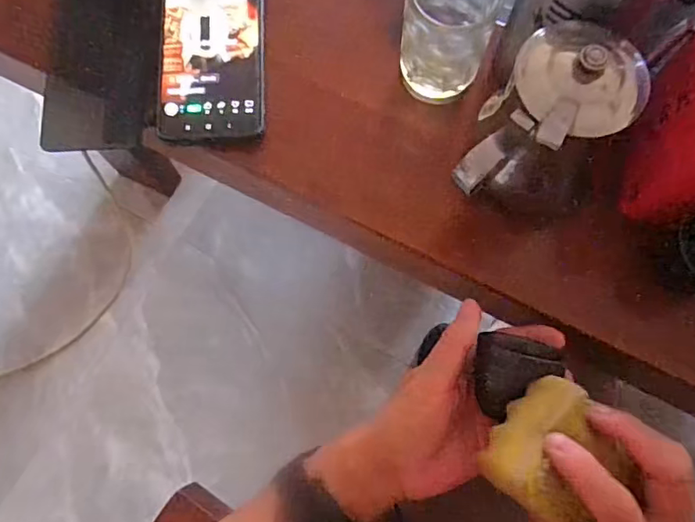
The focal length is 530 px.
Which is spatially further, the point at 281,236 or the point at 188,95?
the point at 281,236

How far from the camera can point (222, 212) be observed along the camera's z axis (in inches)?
42.74

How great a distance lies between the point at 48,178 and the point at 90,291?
25.5 centimetres

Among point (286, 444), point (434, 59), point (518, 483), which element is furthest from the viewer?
point (286, 444)

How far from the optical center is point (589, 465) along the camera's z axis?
0.833 ft

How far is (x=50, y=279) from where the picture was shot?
1.055 m

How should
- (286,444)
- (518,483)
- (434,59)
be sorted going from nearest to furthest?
1. (518,483)
2. (434,59)
3. (286,444)

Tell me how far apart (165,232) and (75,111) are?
0.703m

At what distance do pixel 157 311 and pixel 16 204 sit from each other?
375mm

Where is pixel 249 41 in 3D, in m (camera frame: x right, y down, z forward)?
(-0.072, -0.162, 0.394)

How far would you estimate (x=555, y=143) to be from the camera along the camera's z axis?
27.4cm

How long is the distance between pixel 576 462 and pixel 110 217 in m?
1.035

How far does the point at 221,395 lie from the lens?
101.4 cm

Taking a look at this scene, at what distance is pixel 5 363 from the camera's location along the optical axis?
1011mm

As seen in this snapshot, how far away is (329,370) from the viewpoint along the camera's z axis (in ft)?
3.384

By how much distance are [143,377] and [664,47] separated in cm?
96.2

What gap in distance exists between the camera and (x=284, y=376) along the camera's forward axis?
1033mm

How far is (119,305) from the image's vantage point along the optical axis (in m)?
1.036

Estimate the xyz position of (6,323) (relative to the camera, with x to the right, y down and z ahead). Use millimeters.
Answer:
(-663, 122, 1035)

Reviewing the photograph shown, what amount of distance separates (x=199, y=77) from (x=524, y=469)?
0.332m

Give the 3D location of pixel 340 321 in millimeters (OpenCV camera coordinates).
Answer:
(-14, 120, 1045)

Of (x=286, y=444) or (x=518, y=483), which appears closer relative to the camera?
(x=518, y=483)

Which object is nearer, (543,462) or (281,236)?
(543,462)
